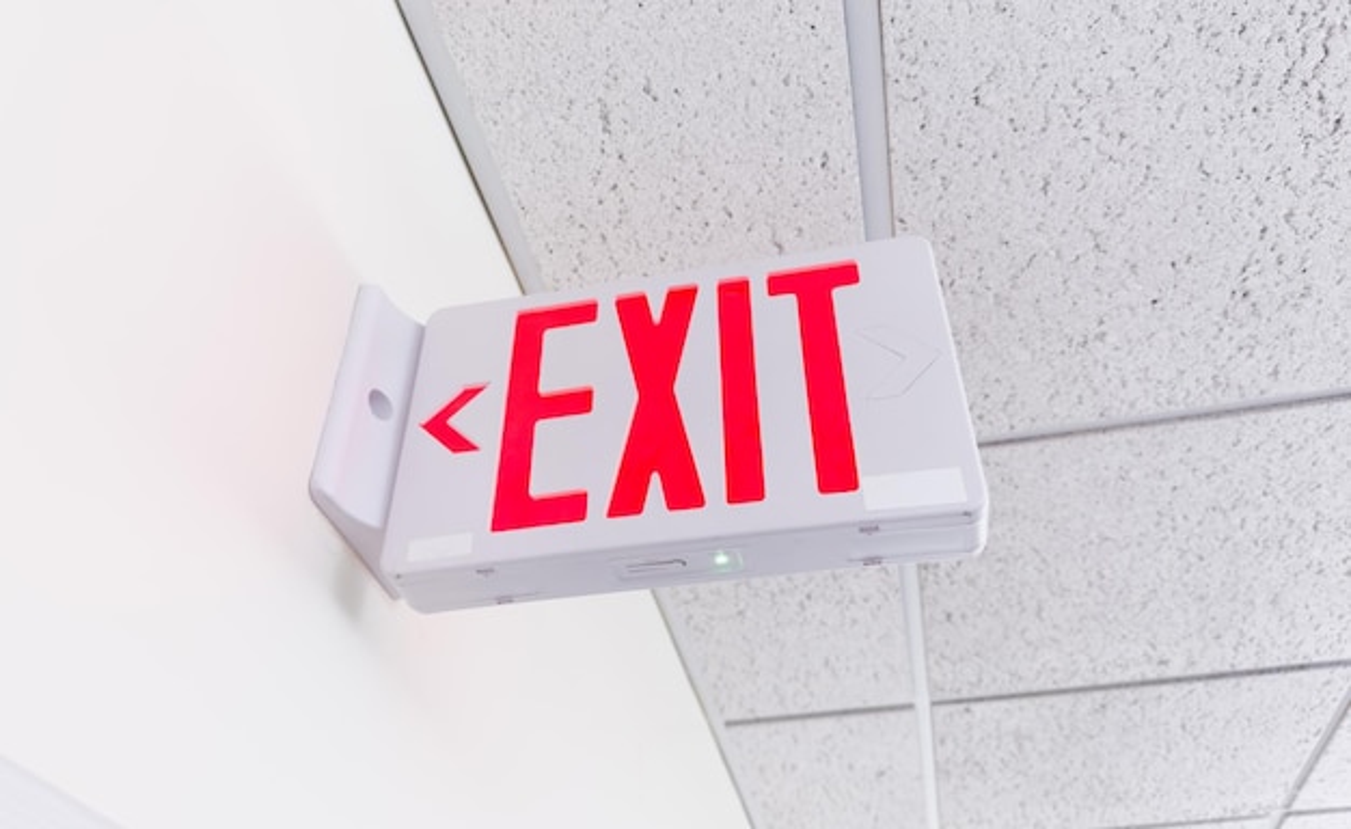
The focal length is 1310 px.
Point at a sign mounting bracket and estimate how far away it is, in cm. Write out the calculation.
Location: (367, 426)
Edge pixels: (367, 568), (383, 292)
Size in pixels = sqrt((383 - 367)^2 + (568 - 292)^2) = 276 px
Actual size ≈ 13.2 cm
Distance from the camera = focal length * actual size / size in pixels = 1310 * 13.2 / 276 = 62.7 cm
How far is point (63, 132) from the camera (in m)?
0.486
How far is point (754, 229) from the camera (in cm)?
90.0
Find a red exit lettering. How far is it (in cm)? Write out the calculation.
Location: (661, 400)
Edge pixels: (449, 447), (838, 357)
Size in pixels = sqrt((838 - 449)^2 + (447 - 357)^2) = 399 px
Actual size ≈ 19.1 cm
Distance from the camera = focal length * actual size / size in pixels = 1310 * 19.1 / 399 = 62.7 cm
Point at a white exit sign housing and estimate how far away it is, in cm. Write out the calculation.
Location: (654, 432)
Edge pixels: (318, 465), (965, 400)
Size in pixels = sqrt((965 - 318)^2 + (465 - 400)^2) = 650 px
Actual size ≈ 30.6 cm
Distance from the camera = focal length * actual size / size in pixels = 1310 * 30.6 / 650 = 61.7 cm
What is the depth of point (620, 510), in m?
0.590
